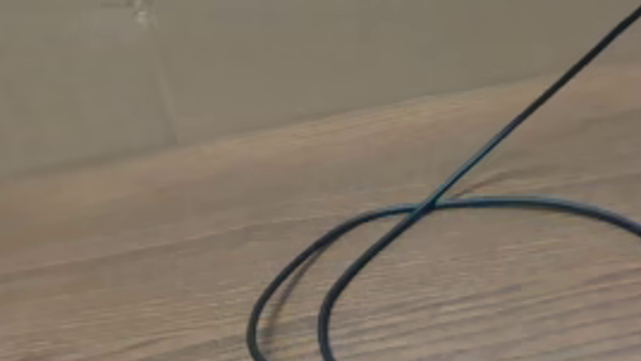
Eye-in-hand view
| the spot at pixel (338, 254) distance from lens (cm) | 47 |
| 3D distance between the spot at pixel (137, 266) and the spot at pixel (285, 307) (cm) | 12 |
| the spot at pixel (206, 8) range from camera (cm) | 60 |
